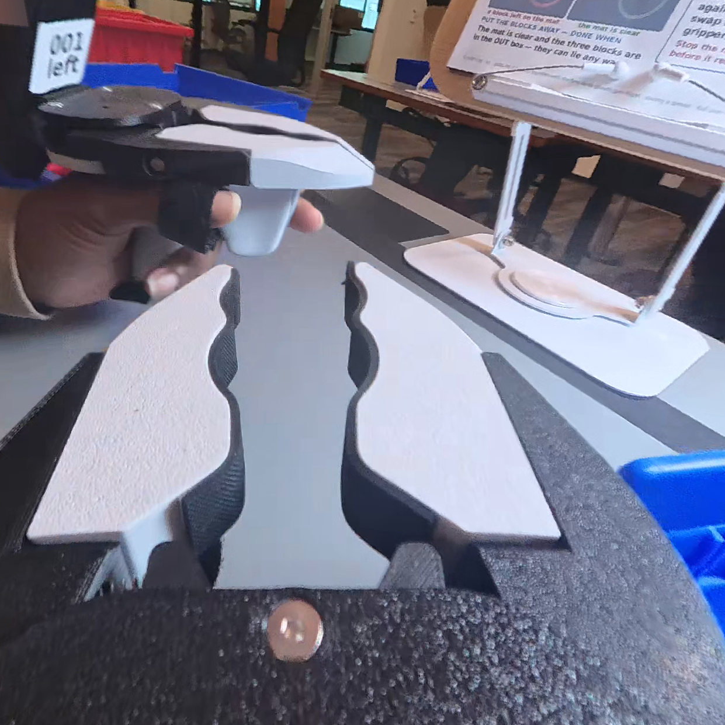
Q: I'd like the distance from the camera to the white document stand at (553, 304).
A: 0.42 m
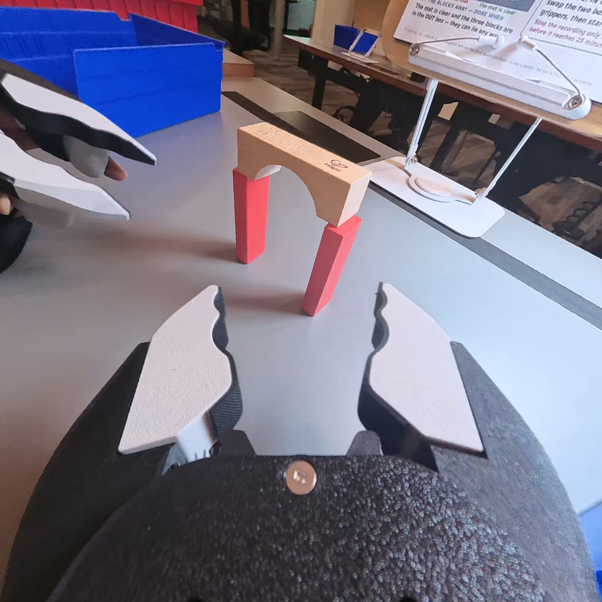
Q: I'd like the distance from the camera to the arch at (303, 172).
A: 0.16 m
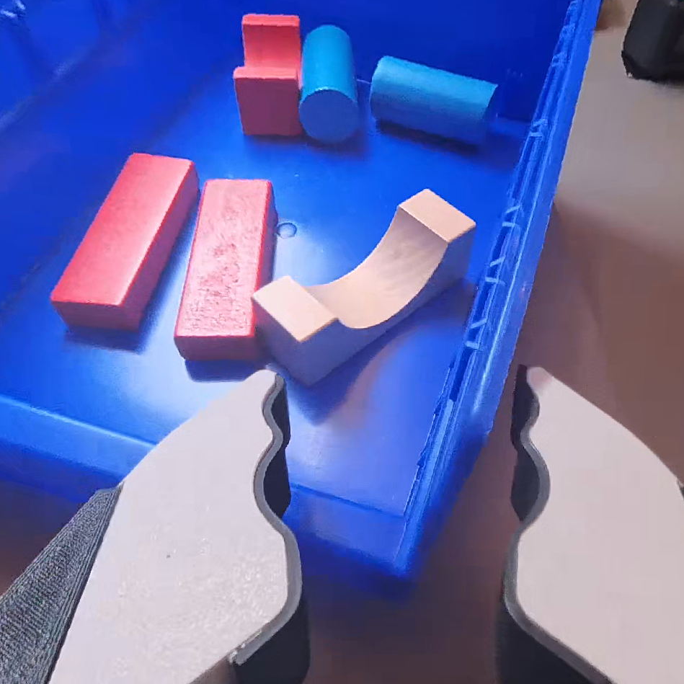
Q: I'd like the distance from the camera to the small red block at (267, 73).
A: 0.30 m
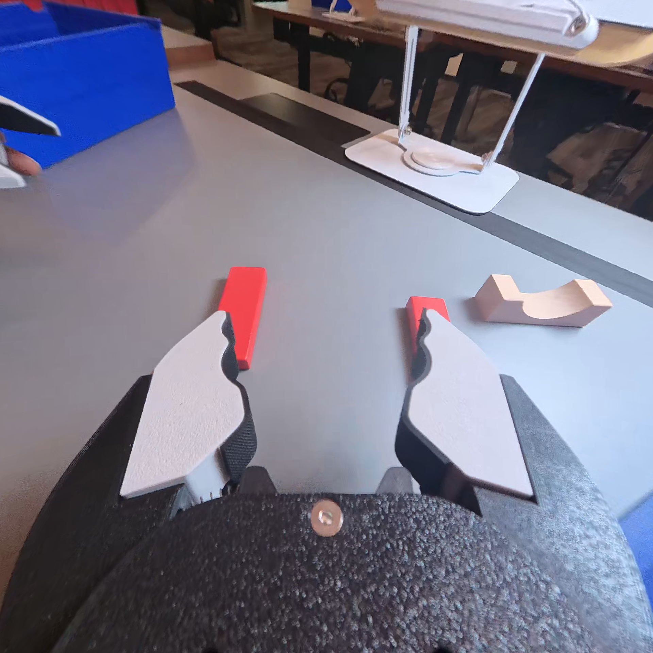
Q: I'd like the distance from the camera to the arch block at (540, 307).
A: 0.24 m
